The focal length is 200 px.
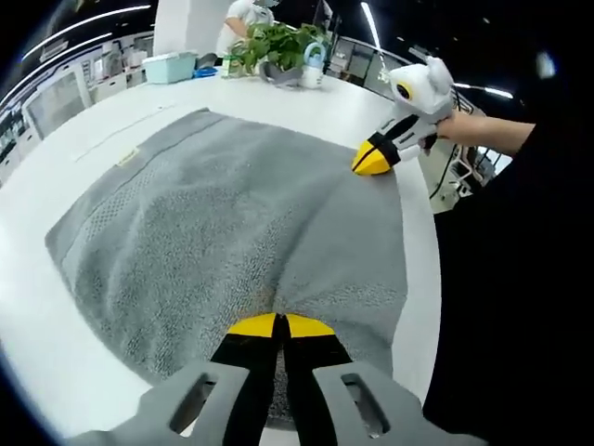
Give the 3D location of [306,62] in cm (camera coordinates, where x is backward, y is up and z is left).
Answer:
(-54.9, 61.4, -7.2)

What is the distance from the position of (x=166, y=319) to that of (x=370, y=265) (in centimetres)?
15.6

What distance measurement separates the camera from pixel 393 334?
0.121 m

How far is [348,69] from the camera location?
4697 millimetres

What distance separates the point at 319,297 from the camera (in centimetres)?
12.5

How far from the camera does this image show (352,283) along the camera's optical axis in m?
0.135

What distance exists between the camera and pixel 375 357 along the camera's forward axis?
0.327ft

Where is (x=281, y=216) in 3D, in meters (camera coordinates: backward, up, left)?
(-0.165, 0.008, 0.005)

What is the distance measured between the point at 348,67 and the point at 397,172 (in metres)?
6.931

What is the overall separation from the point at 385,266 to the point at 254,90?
572mm

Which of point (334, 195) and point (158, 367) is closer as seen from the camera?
point (158, 367)

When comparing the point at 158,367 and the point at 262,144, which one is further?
the point at 262,144

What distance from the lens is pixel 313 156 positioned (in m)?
0.250

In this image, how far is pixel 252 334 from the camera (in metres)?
0.082

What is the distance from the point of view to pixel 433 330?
0.129 metres

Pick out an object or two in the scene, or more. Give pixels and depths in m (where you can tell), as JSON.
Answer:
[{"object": "plant", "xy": [278, 42]}, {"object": "box", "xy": [169, 65]}, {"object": "towel", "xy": [232, 232], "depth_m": 0.147}, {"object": "white table", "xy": [56, 149]}]

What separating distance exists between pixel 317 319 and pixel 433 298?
0.139 m

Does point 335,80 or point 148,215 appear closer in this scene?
point 148,215
